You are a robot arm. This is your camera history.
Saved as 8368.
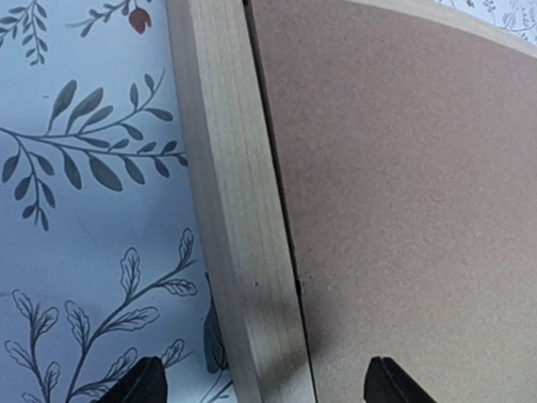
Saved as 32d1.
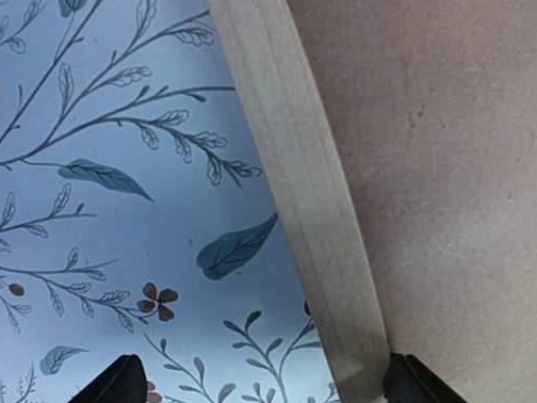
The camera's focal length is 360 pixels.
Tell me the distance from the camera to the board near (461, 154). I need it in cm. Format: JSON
{"answer_cm": 9.4}
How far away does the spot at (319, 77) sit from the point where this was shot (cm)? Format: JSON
{"answer_cm": 9.0}
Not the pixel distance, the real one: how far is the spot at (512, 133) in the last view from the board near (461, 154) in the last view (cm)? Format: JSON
{"answer_cm": 2.0}
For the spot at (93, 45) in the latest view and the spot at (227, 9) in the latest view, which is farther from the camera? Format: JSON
{"answer": "spot at (93, 45) in the latest view"}
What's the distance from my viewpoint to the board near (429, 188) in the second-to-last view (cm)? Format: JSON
{"answer_cm": 14.7}
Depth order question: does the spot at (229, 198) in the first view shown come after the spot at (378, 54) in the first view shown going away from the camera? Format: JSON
{"answer": false}
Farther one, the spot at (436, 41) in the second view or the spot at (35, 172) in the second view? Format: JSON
{"answer": "spot at (35, 172) in the second view"}
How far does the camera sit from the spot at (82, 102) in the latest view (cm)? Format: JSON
{"answer_cm": 10.5}
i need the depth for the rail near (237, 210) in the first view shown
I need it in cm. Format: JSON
{"answer_cm": 10.7}
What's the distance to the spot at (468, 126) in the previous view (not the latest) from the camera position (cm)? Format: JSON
{"answer_cm": 16.5}
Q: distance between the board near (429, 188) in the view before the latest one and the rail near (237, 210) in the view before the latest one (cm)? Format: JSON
{"answer_cm": 8.9}
